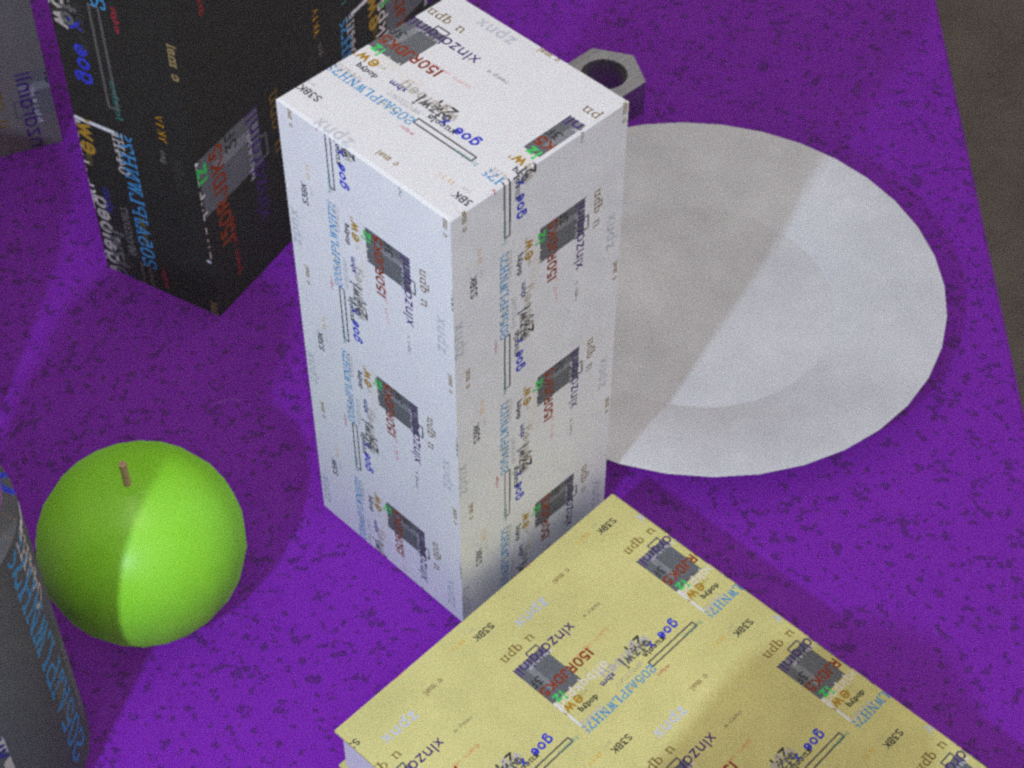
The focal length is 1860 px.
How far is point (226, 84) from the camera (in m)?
0.669
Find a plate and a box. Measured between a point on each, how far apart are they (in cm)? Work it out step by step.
Plate: pixel (761, 304), depth ~ 73.1 cm
Box: pixel (457, 292), depth ~ 51.7 cm
Offset in the image plane ~ 11.3 cm
Depth offset = 73.1 - 51.7 = 21.4 cm
Straight-line distance = sqrt(offset in the image plane**2 + depth offset**2) = sqrt(11.3**2 + 21.4**2) = 24.2 cm
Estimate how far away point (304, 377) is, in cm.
71.0
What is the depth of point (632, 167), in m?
0.773
